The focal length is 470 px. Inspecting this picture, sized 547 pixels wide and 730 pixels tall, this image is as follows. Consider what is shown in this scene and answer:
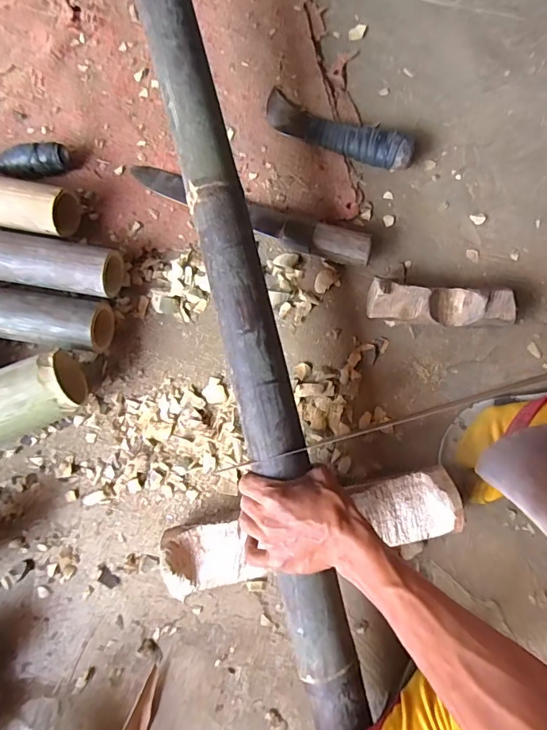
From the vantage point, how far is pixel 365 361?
1.824 feet

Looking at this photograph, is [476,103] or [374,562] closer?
[374,562]

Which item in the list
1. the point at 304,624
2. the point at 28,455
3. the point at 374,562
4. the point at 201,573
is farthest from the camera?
the point at 28,455

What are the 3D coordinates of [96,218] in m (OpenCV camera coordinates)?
(-0.218, -0.184, 0.602)

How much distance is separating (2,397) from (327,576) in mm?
366

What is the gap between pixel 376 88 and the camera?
61.6cm

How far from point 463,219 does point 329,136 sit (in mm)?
200

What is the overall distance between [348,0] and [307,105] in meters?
0.178

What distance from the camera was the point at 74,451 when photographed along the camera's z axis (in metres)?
0.563

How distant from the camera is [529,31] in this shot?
593 millimetres

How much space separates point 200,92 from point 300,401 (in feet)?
1.146

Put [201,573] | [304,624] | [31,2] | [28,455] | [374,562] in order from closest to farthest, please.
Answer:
[374,562]
[304,624]
[201,573]
[28,455]
[31,2]

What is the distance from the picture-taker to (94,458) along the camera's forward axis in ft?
1.837

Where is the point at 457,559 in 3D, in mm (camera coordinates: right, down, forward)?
(211, 220, 522)

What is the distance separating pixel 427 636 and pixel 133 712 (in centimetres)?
35.4

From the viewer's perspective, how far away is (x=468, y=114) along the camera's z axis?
595 millimetres

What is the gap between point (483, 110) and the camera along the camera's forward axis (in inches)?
23.35

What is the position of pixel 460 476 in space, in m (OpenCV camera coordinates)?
(0.210, 0.123, 0.508)

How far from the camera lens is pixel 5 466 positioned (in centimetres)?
56.4

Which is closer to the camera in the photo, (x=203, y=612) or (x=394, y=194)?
(x=203, y=612)

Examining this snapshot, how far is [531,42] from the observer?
0.590 metres

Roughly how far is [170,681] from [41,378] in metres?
0.346

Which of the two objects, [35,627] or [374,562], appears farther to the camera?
[35,627]
